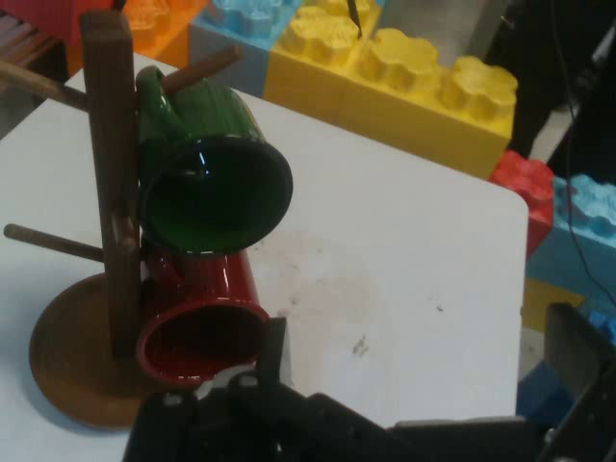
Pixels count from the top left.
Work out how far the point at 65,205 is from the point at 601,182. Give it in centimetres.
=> 103.4 cm
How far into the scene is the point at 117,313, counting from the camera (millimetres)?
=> 435 mm
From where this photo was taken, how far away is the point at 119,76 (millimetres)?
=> 293 mm
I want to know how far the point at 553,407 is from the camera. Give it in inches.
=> 38.1 in
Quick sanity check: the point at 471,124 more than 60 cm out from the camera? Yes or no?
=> yes
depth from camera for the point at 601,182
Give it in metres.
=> 1.195 m
